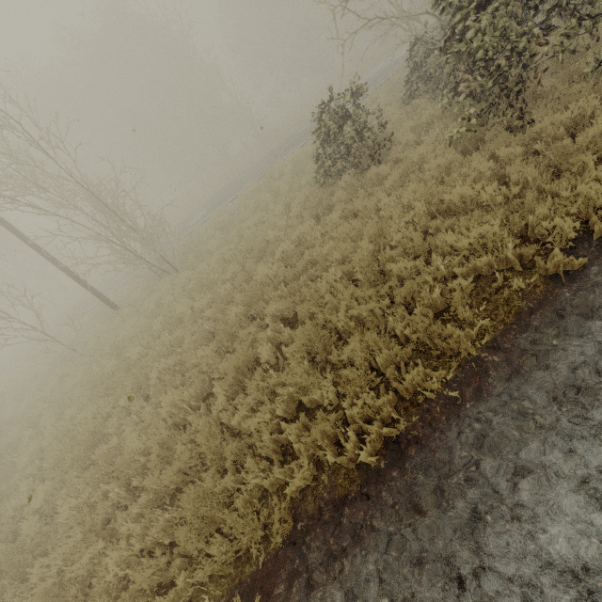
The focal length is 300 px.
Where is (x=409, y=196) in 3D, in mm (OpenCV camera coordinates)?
(2312, -2232, 6406)

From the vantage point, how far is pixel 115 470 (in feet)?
19.5

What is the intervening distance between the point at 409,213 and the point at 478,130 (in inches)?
139

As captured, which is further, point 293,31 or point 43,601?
point 293,31

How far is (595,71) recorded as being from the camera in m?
6.18

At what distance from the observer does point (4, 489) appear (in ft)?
25.3

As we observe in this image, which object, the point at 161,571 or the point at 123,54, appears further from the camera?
the point at 123,54

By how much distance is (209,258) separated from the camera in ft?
39.6

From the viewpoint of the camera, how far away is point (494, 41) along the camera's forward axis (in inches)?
210

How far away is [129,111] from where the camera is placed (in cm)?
2966

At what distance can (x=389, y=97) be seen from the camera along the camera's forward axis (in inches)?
517

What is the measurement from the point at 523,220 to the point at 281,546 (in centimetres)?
545

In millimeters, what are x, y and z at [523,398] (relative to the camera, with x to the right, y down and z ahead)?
(2438, 1067, 3299)

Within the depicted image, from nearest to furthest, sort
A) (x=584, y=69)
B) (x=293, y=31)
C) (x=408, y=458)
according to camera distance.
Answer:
1. (x=408, y=458)
2. (x=584, y=69)
3. (x=293, y=31)

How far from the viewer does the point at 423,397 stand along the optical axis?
12.6ft

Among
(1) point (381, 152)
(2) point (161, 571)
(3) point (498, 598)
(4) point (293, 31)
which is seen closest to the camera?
(3) point (498, 598)

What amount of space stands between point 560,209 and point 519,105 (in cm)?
289

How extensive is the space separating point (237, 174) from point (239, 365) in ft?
74.6

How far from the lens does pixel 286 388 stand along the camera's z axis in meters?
4.81

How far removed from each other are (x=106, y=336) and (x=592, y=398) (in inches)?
537

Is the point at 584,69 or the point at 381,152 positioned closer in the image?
the point at 584,69

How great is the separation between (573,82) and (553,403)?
731 centimetres
